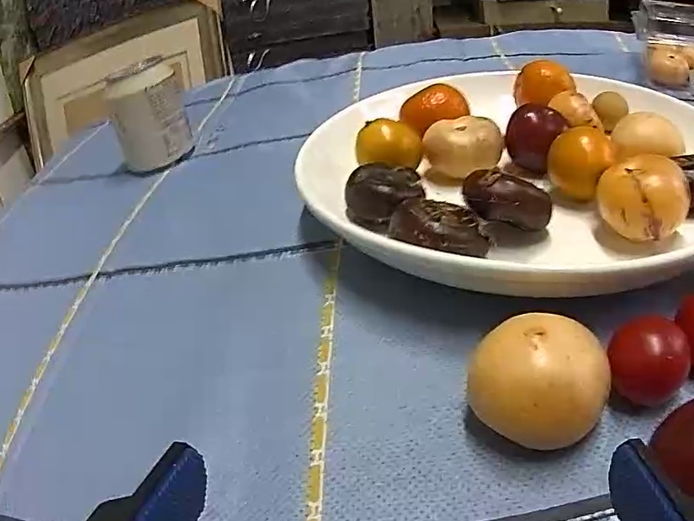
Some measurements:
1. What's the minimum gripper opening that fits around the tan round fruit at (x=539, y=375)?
0.044 m
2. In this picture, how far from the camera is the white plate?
0.231 m
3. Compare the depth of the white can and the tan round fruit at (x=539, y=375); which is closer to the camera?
the tan round fruit
